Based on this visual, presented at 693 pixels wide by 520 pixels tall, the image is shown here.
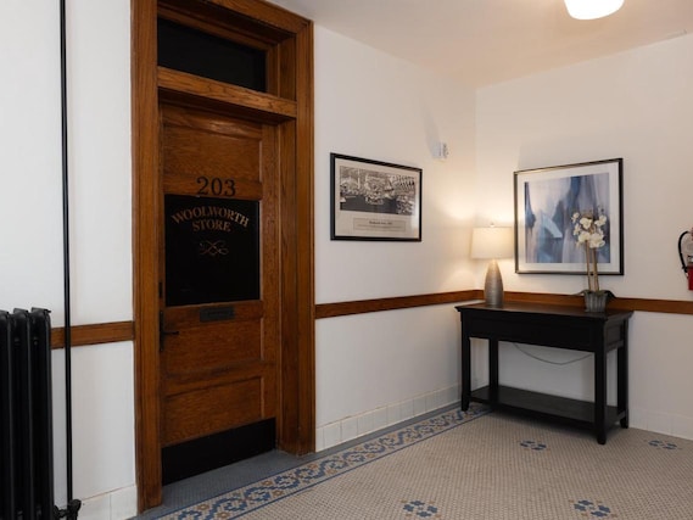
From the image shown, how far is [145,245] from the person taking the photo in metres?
2.45

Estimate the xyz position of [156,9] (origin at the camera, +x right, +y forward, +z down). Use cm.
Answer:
(-88, 252, -116)

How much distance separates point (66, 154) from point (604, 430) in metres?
3.24

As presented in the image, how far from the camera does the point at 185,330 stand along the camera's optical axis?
2849 mm

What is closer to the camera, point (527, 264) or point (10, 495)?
point (10, 495)

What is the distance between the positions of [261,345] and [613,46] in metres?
2.95

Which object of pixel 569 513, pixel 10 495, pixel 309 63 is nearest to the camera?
pixel 10 495

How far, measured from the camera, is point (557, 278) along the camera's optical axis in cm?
393

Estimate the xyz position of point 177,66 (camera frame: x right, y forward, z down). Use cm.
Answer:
(-86, 277, -99)

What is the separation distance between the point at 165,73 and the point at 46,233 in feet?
2.98

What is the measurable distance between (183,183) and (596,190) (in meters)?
2.73

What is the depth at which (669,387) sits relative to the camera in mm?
3420

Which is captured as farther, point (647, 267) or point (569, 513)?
point (647, 267)

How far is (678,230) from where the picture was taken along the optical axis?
3373mm

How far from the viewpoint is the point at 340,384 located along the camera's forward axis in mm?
3355

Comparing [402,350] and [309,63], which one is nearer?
[309,63]

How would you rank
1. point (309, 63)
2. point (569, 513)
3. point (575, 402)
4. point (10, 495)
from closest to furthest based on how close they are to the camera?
point (10, 495) → point (569, 513) → point (309, 63) → point (575, 402)

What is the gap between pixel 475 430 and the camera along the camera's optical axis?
355 cm

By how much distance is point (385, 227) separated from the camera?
361 centimetres

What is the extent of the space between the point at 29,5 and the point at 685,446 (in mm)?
4050

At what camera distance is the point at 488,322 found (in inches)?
148

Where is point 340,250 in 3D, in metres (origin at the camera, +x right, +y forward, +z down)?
(-0.04, 3.34, -0.06)

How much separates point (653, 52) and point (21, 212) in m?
3.70
